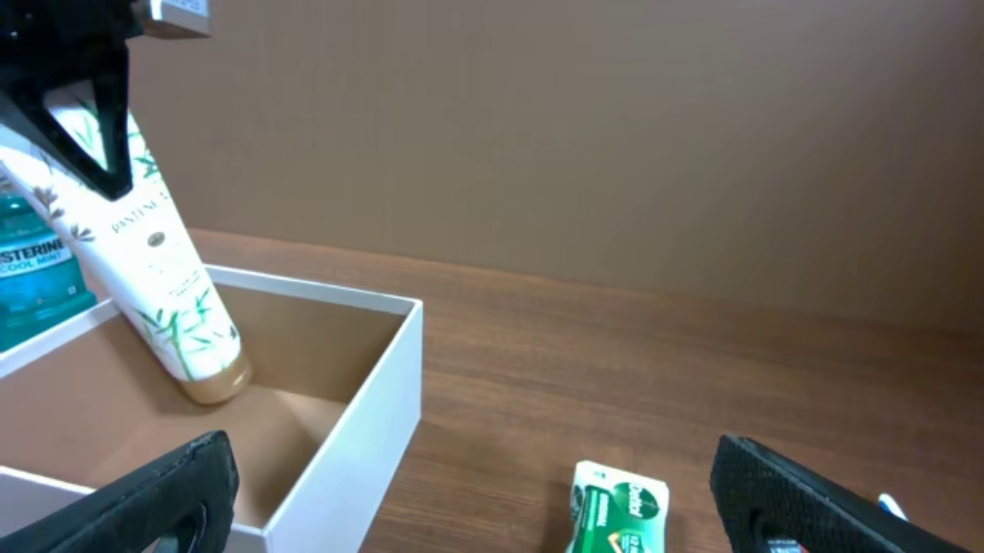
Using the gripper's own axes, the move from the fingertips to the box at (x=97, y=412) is 242mm to the left, 133mm down and 169mm forward.
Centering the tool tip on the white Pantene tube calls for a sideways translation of 199mm to the left.
